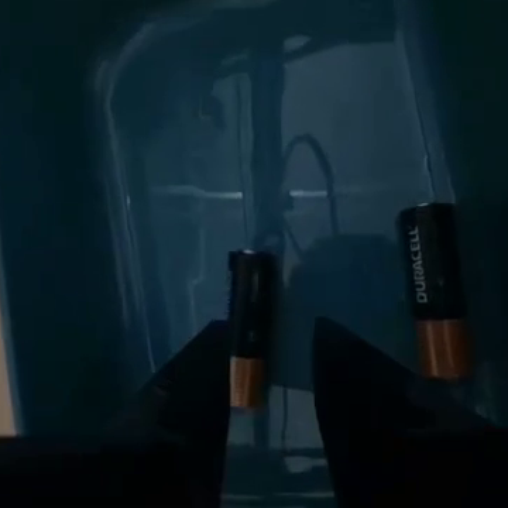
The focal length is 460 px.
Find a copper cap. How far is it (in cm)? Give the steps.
Location: (443, 343)
Edge pixels: (440, 320), (448, 380)
Span in pixels = sqrt((448 - 440)^2 + (380 - 320)^2) = 61 px
Actual span ≈ 1.7 cm
Depth = focal length * actual span / span in pixels = 460 * 1.7 / 61 = 12.8 cm
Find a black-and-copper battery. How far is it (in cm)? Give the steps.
Location: (428, 233)
Edge pixels: (424, 205), (445, 379)
Span in pixels = sqrt((445 - 424)^2 + (379 - 205)^2) = 175 px
Actual span ≈ 5.0 cm
Depth = focal length * actual span / span in pixels = 460 * 5.0 / 175 = 13.1 cm
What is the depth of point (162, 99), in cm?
16.7
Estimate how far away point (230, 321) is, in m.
0.15
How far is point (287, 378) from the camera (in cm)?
14.9
